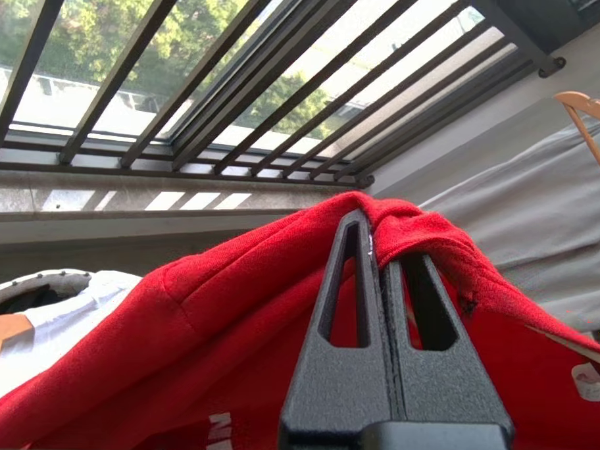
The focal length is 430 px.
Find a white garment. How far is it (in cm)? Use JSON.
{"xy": [537, 209], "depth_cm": 85.1}
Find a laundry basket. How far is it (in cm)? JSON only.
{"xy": [67, 280], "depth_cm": 84.6}
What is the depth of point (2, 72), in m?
0.697
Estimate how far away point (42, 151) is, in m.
0.896
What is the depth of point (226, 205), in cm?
127.5
